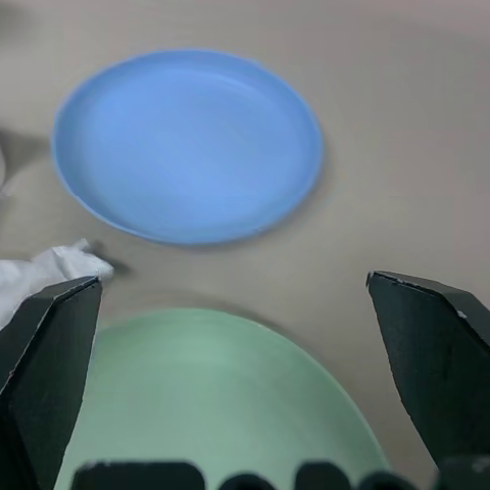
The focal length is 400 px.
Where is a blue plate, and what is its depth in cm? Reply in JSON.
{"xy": [189, 147], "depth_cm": 28.5}
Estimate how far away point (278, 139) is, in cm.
28.8
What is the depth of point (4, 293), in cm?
20.7
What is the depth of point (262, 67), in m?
0.304
